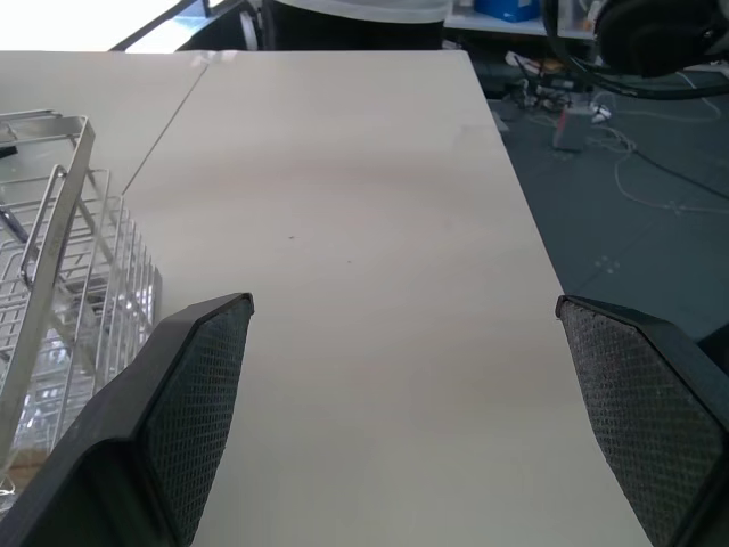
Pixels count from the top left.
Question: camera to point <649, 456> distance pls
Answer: 71 mm

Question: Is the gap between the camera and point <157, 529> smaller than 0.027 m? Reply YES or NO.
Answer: NO

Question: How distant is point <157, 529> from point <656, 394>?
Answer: 77 mm

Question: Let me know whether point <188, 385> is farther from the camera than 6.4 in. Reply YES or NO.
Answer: NO

